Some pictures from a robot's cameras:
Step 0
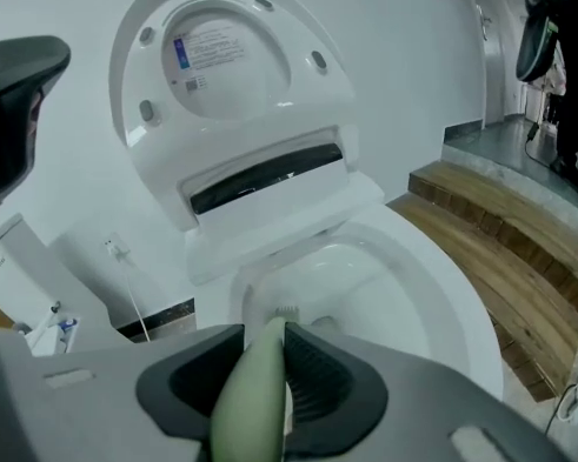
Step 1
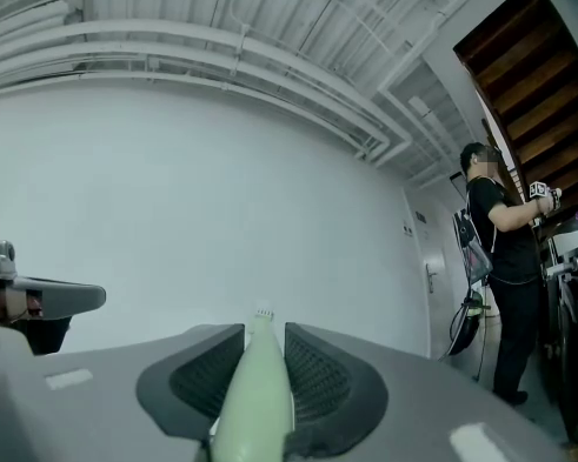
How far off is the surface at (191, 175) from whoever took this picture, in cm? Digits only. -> 82.5
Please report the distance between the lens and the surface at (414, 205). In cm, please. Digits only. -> 212.1
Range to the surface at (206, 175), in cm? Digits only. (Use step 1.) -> 87.0
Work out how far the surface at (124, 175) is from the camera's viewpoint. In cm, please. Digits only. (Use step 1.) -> 64.2
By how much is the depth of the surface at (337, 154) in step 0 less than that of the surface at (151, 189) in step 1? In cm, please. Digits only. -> 37.6
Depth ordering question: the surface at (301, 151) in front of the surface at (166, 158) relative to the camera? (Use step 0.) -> No.
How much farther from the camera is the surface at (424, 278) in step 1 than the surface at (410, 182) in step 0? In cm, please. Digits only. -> 81.4
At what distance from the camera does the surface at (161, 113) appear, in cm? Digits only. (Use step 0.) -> 18.9
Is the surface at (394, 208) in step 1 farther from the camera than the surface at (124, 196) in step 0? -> Yes.
